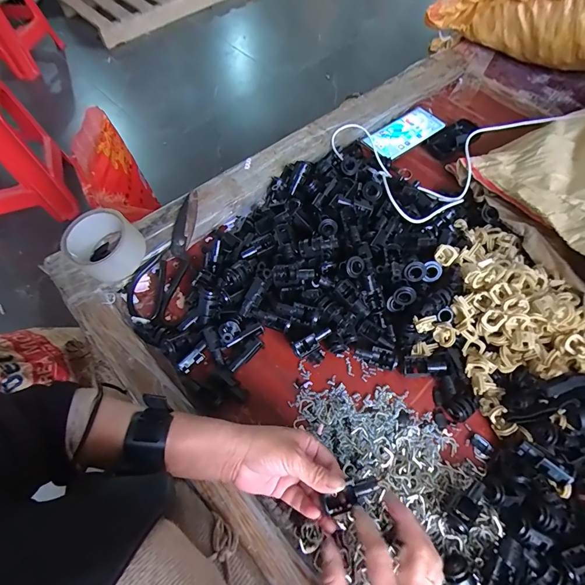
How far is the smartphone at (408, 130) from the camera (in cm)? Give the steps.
Opposite edges: (377, 150), (433, 115)
Real size across the view ≈ 12.7 cm
Size in pixels = √((433 - 377)² + (150 - 115)²) = 66 px
Focal length ≈ 340 px
Distance from the camera = focal length × real size / size in pixels = 340 × 12.7 / 66 = 65.4 cm
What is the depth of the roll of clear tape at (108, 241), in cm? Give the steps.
Opposite edges: (75, 219), (132, 273)
Real size across the view ≈ 10.6 cm
Size in pixels = √((132 - 75)² + (273 - 219)²) = 79 px
Distance from the camera = focal length × real size / size in pixels = 340 × 10.6 / 79 = 45.6 cm
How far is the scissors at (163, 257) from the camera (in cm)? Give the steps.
Opposite edges: (196, 191), (133, 322)
Real size across the view ≈ 20.2 cm
Size in pixels = √((196 - 133)² + (322 - 191)²) = 145 px
Distance from the camera = focal length × real size / size in pixels = 340 × 20.2 / 145 = 47.4 cm
